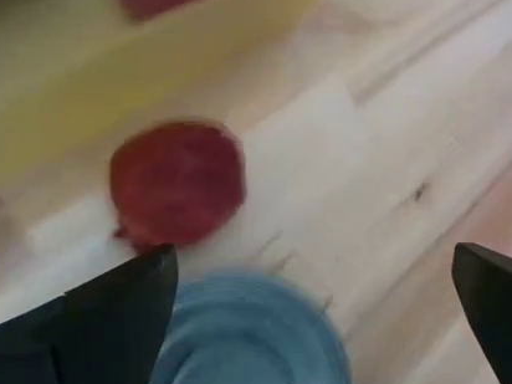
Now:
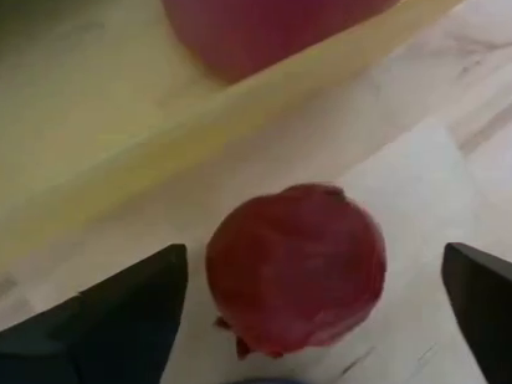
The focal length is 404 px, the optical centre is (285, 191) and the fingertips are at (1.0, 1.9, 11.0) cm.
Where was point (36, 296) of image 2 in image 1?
[21, 216]
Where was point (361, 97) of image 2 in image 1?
[284, 59]
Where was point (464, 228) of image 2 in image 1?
[355, 161]
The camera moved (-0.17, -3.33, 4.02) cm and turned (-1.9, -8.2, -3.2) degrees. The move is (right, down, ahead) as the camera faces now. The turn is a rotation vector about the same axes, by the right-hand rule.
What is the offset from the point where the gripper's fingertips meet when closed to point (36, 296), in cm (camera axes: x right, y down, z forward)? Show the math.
In image 1: (21, 216)
Lens distortion: small
Without the rotation = (21, 216) rotated by (1.9, 8.2, 3.2) degrees = (97, 189)
Parallax in y = 189 - 296 = -107 px
Pixels from centre = 189 - 191 = -2 px
Depth = (focal length * move down - pixels from centre * move ahead) / parallax = (404 * (-3.33) - (-2) * 4.02) / (-107) = (-1345.32 - (-8.04)) / (-107) = -1337.28 / (-107) = 12.5 cm
Right of the camera = (x - centre x) * depth / focal length = (36 - 285) * 12.5 / 404 = -7.7 cm
Down from the camera = (y - centre y) * depth / focal length = (296 - 191) * 12.5 / 404 = 3.2 cm
Offset = (right, down, depth) - fingertips = (-7.7, 3.2, 12.5) - (1.0, 1.9, 11.0) = (-8.7, 1.3, 1.5) cm
Between the fingers? no
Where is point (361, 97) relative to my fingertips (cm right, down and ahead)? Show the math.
In image 1: (284, 59)
Lens distortion: small
Without the rotation = (284, 59) rotated by (1.9, 8.2, 3.2) degrees = (350, 44)
Parallax in y = 44 - 97 = -53 px
Pixels from centre = 44 - 191 = -147 px
Depth = (focal length * move down - pixels from centre * move ahead) / parallax = (404 * (-3.33) - (-147) * 4.02) / (-53) = (-1345.32 - (-590.94)) / (-53) = -754.38 / (-53) = 14.2 cm
Right of the camera = (x - centre x) * depth / focal length = (361 - 285) * 14.2 / 404 = 2.7 cm
Down from the camera = (y - centre y) * depth / focal length = (97 - 191) * 14.2 / 404 = -3.3 cm
Offset = (right, down, depth) - fingertips = (2.7, -3.3, 14.2) - (1.0, 1.9, 11.0) = (1.7, -5.2, 3.2) cm
Between the fingers? no
